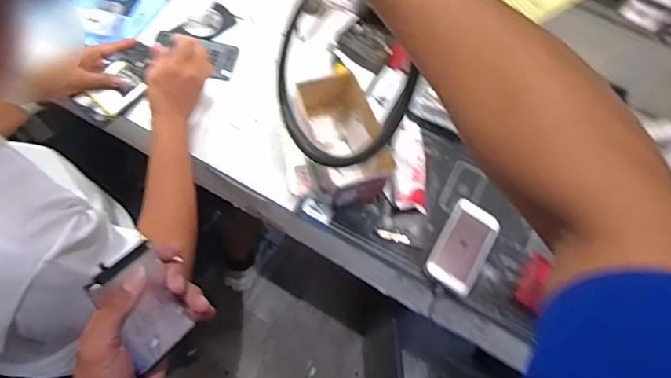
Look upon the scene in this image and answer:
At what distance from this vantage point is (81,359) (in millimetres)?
351

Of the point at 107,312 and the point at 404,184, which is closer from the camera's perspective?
the point at 107,312

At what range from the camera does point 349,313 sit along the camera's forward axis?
147.3 centimetres

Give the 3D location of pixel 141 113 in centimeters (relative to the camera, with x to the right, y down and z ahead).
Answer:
(-32.4, -12.5, 81.4)

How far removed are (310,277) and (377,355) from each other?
283 millimetres

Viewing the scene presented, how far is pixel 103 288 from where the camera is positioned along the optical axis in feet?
1.22

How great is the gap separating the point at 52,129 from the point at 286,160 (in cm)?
56.3

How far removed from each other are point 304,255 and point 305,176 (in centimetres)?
73.3

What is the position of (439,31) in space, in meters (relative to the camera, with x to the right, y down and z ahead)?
(0.066, -0.101, 0.328)

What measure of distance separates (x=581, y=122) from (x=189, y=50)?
57.7 cm

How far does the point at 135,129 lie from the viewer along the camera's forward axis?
0.80m

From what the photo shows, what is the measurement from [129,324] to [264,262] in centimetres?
109.6

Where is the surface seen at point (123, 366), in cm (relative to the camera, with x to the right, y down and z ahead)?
(-15.6, 13.0, 36.2)

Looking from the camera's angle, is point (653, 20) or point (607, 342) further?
point (653, 20)

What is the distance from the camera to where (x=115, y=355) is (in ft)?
1.17

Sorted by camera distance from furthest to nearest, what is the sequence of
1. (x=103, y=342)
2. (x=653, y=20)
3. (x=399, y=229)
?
(x=399, y=229) → (x=653, y=20) → (x=103, y=342)

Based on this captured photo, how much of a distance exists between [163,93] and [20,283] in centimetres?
34.4

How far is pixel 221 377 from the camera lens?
4.440 ft

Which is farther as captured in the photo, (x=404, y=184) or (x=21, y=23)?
(x=404, y=184)

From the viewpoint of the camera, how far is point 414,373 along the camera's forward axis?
129.1 centimetres

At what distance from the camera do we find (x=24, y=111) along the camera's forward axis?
739mm

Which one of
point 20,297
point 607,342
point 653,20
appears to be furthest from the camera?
point 653,20

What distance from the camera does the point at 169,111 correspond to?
0.72 meters
